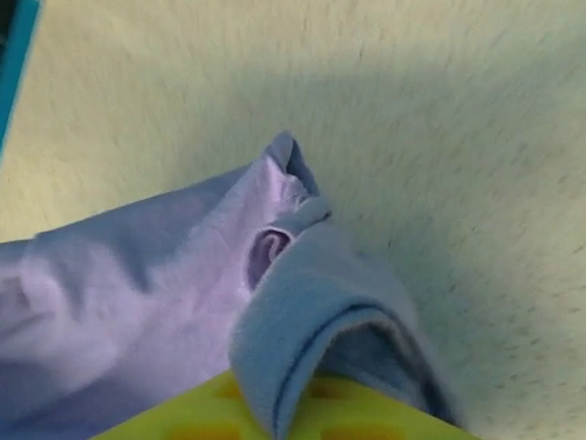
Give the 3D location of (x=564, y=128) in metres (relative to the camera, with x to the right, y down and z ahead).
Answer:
(0.155, -0.053, 0.307)

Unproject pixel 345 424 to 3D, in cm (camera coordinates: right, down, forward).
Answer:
(0.7, 2.7, 7.2)

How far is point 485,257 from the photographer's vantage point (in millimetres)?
318

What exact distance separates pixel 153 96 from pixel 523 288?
0.369 metres

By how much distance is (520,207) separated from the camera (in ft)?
1.025

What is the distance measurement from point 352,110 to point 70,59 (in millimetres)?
389

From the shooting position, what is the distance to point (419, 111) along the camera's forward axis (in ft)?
1.173

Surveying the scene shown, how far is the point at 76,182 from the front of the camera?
55.0 cm

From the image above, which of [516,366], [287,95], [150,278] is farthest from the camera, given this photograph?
[287,95]

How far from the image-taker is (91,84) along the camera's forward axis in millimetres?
573

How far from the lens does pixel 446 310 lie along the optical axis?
1.064 ft

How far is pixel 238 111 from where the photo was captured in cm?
44.6

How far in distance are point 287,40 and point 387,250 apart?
19.6 cm

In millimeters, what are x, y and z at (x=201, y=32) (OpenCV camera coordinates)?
(-86, -176, 491)

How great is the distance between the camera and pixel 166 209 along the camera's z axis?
0.906 feet

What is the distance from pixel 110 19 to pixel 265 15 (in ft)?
0.739

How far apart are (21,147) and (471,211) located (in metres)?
0.532

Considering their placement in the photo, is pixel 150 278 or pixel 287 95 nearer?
pixel 150 278

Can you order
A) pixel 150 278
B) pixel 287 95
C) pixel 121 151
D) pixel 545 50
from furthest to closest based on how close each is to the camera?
pixel 121 151 > pixel 287 95 > pixel 545 50 > pixel 150 278

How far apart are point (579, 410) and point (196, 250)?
209 millimetres

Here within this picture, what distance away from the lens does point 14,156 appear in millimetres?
629

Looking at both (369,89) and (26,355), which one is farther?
(369,89)
